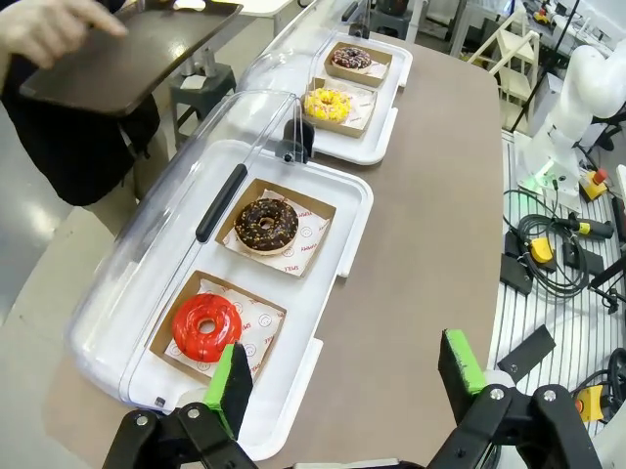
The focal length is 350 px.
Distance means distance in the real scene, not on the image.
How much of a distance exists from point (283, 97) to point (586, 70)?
0.69 meters

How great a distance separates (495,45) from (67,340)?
274.3 cm

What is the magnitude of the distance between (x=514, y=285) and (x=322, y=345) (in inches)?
19.22

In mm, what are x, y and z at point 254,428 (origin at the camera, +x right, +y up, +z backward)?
(-71, -238, -396)

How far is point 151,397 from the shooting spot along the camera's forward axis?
38.6cm

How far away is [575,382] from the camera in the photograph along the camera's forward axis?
1.899ft

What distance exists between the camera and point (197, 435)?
8.4 centimetres

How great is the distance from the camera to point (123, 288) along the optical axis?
0.31m

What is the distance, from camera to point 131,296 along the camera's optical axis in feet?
0.99

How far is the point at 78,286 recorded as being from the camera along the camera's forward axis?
1377 millimetres

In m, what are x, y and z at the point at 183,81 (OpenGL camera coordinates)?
(-0.610, 0.749, -1.497)

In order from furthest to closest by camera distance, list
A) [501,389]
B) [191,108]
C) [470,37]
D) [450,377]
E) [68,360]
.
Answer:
[470,37], [191,108], [68,360], [450,377], [501,389]

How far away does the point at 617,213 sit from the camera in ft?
2.66

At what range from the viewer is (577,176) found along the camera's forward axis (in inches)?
30.62

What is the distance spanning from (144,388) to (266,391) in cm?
16.0

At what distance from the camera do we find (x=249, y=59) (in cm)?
223.7

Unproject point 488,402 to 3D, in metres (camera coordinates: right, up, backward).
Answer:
(0.049, -0.045, -0.081)

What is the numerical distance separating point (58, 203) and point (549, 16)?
3.18 m

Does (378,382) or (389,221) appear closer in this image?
(378,382)

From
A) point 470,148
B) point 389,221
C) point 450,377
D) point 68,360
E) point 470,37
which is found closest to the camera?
point 450,377

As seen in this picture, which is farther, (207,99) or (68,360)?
(207,99)

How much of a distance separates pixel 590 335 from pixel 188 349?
2.806ft

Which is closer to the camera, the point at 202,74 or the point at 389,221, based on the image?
the point at 389,221
